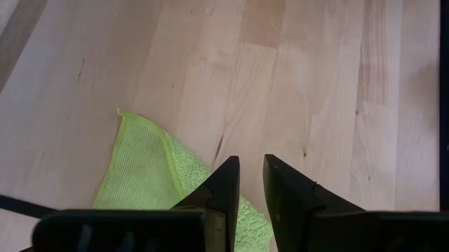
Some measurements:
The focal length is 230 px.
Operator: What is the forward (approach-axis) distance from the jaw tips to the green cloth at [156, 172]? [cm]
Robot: 9.6 centimetres
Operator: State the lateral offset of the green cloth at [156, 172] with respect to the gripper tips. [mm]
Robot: left 78 millimetres
